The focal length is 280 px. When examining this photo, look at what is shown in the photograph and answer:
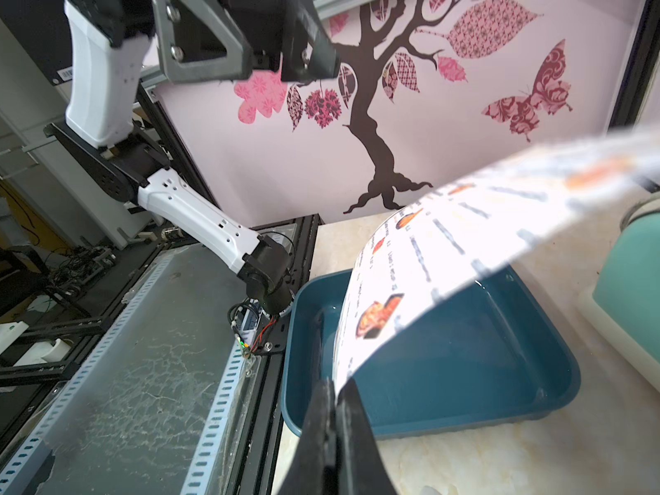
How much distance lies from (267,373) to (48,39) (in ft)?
2.980

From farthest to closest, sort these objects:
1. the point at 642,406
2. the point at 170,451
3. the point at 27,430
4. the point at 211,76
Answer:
the point at 27,430 → the point at 170,451 → the point at 642,406 → the point at 211,76

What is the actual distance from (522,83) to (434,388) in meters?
0.622

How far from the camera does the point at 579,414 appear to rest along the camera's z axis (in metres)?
0.328

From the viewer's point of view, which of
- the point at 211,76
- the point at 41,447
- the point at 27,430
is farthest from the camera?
the point at 27,430

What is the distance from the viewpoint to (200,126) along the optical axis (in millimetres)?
729

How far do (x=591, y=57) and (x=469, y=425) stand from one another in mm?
712

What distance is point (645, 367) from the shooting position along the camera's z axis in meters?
0.320

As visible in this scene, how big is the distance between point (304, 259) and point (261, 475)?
1.300 feet

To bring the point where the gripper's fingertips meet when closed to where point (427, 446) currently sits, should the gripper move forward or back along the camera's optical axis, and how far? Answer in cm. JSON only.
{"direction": "forward", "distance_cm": 25.4}

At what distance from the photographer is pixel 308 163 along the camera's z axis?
0.754 m

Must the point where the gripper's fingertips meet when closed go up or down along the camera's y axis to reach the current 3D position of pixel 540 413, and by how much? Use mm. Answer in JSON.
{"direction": "down", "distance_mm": 112}

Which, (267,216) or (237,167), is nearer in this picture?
(237,167)

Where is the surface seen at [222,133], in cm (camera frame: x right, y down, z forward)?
(-28.6, -28.4, 73.4)

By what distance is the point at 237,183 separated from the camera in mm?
818

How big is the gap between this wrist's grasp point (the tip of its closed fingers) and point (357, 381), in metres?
0.365

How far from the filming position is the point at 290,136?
0.714 meters

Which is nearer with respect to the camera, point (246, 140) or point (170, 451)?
point (170, 451)

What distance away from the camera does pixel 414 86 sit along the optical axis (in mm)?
620

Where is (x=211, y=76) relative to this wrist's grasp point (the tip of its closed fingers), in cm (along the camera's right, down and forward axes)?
(-8.1, -15.4, 8.6)

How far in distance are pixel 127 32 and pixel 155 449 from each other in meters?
0.530

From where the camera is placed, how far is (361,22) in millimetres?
564

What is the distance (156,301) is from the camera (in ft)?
2.407

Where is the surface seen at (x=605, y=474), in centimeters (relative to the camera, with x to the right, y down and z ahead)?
(28.7, 22.0, 28.9)

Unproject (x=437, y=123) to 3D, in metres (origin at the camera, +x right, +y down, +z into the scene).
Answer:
(0.260, -0.281, 0.659)

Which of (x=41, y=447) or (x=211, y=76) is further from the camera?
(x=41, y=447)

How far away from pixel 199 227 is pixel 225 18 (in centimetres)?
34.8
